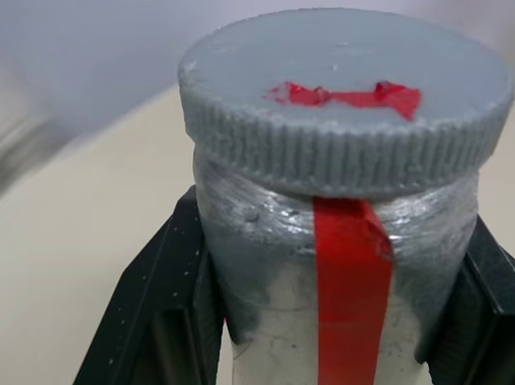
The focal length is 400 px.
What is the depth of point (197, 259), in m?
0.064
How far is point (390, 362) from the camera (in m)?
0.064
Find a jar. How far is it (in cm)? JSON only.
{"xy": [267, 324], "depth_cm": 6.3}
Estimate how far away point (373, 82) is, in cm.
5.8
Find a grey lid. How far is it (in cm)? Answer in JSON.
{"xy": [342, 52], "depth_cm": 6.5}
